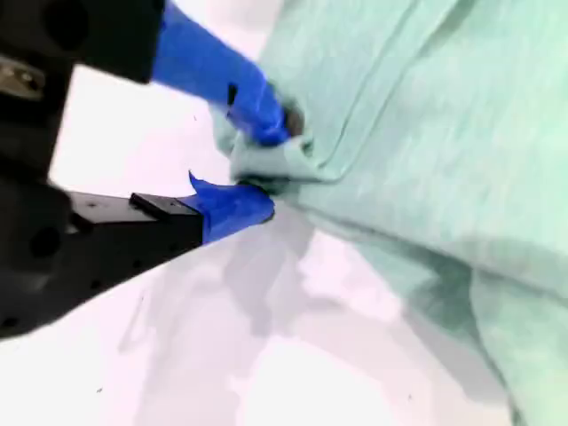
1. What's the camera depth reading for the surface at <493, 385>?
roughly 0.104 m
